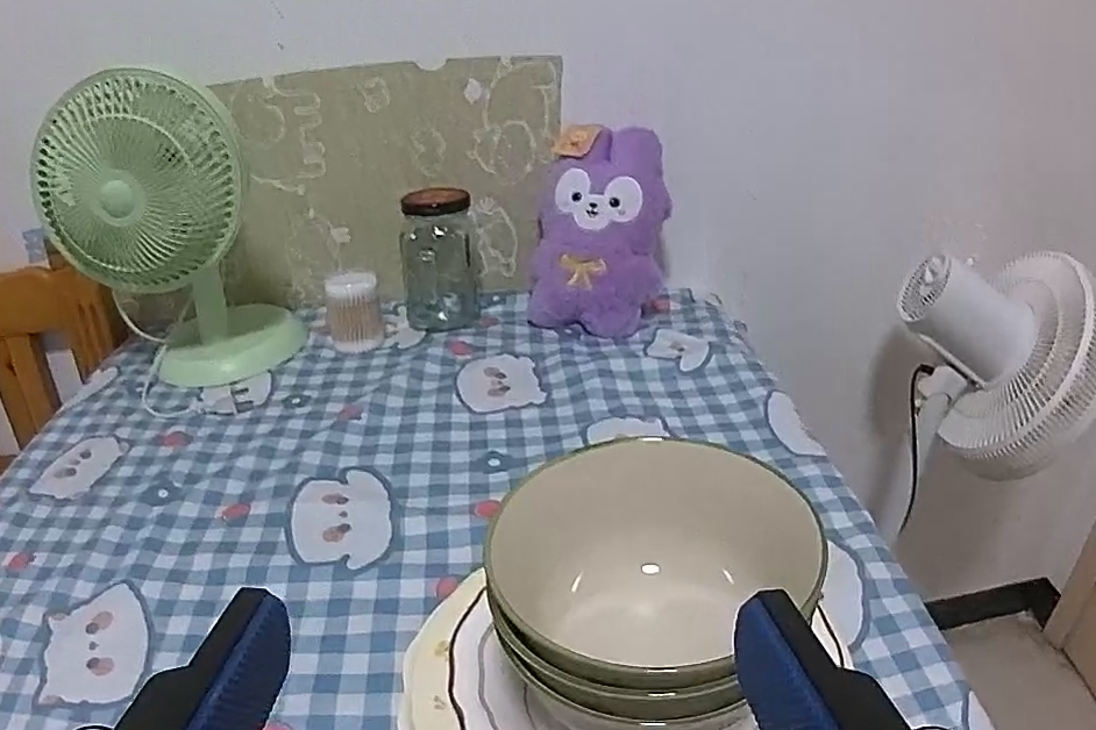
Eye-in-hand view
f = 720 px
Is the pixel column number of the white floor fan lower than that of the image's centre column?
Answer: No
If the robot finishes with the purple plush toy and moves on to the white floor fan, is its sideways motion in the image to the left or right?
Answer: Right
